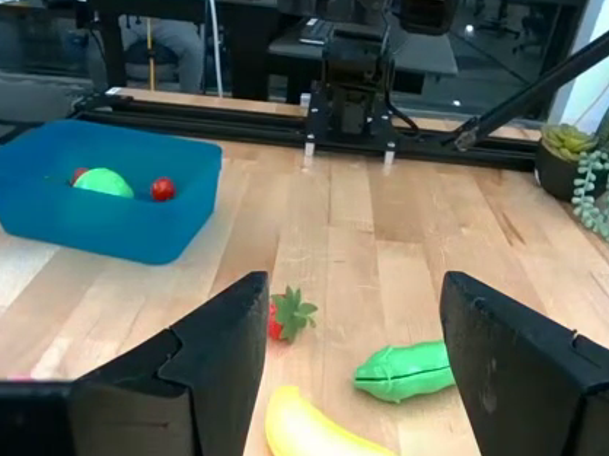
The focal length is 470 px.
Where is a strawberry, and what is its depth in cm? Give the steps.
Location: (292, 312)
Endpoints: (290, 341), (295, 290)
Apparent size = sqrt((295 - 290)^2 + (341 - 290)^2) = 51 px
Real size ≈ 3.6 cm
Distance from the camera = focal length * real size / apparent size = 470 * 3.6 / 51 = 33.2 cm
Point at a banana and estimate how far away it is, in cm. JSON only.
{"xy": [308, 440], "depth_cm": 24.7}
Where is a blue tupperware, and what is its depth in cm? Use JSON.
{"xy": [140, 229], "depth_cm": 38.1}
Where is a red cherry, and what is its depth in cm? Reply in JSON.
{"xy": [159, 188], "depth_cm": 47.9}
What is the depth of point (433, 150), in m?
0.64
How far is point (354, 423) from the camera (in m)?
0.29
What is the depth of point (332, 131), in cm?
63.7
